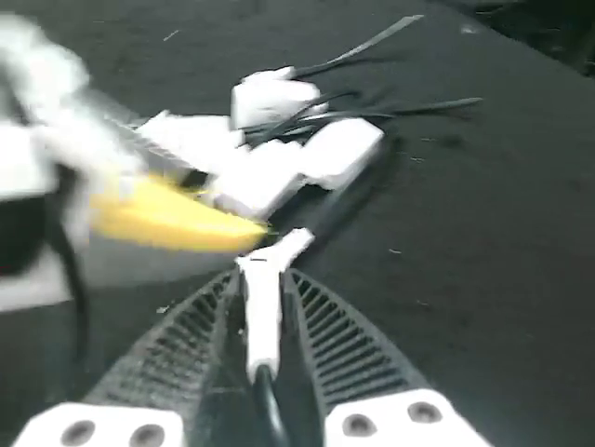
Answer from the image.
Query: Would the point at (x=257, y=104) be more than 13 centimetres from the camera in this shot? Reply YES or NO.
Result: YES.
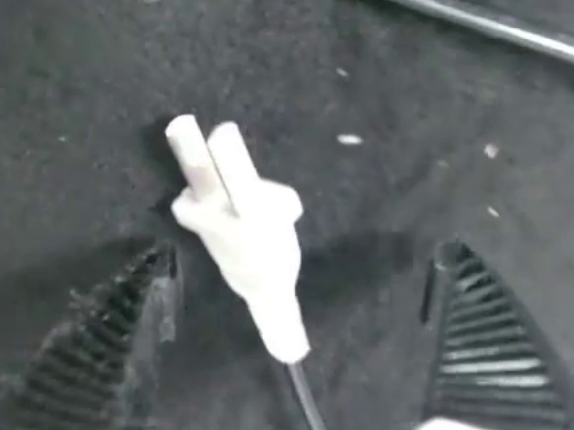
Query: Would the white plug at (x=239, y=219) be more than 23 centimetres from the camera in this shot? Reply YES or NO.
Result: NO.
